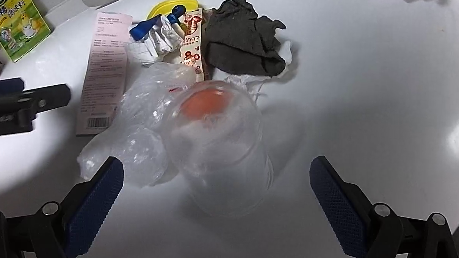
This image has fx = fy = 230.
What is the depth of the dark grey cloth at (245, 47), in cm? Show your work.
True span ≈ 6.5 cm
Opposite edges: (231, 75), (262, 15)
Span in the image = √((262 - 231)² + (75 - 15)²) = 68 px
Distance from the camera = focal length · true span / span in the image = 230 · 6.5 / 68 = 22.0 cm
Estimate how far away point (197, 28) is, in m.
0.23
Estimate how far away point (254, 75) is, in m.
0.21
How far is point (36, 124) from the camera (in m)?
0.25
